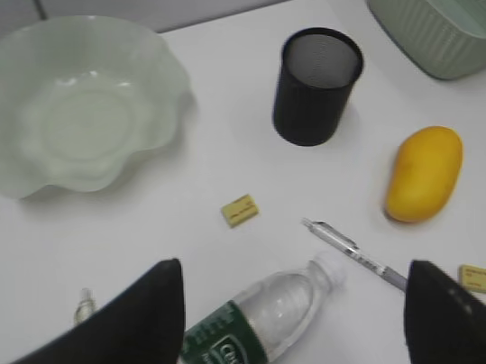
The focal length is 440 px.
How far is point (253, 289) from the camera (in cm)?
36.5
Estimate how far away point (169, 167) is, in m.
0.46
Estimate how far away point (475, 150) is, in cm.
51.1
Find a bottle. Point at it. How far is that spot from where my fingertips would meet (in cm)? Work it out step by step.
Where the fingertips would meet: at (292, 289), depth: about 12.0 cm
Bottle: at (258, 333), depth: about 34.2 cm
Ahead = object depth - fingertip depth = 34.2 - 12.0 = 22.2 cm
Right of the fingertips: about -2.2 cm
Down from the fingertips: about 9.2 cm
Distance = sqrt(ahead^2 + right^2 + down^2) = sqrt(22.2^2 + (-2.2)^2 + 9.2^2) = 24.1 cm
